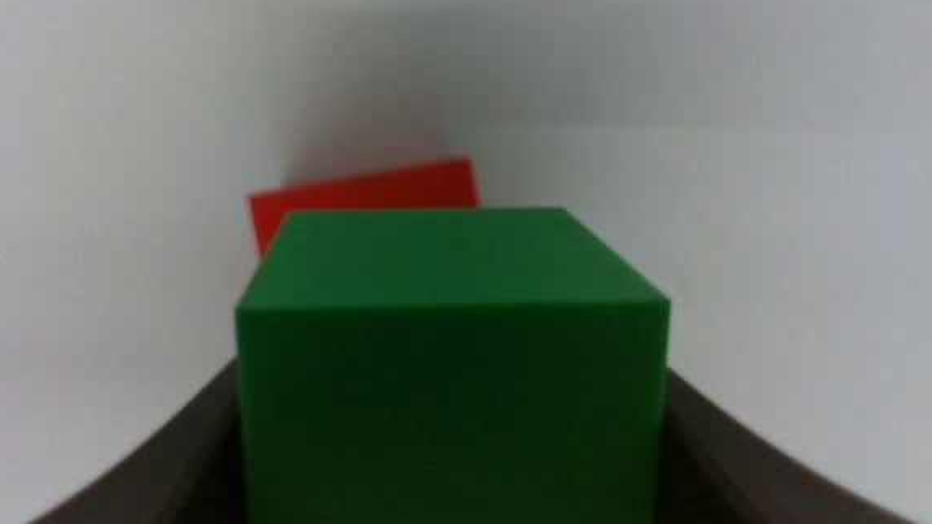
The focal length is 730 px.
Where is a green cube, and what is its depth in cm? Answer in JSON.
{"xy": [452, 329], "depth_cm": 9.2}
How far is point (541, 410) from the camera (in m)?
0.10
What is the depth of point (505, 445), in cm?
9.6
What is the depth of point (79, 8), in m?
0.20
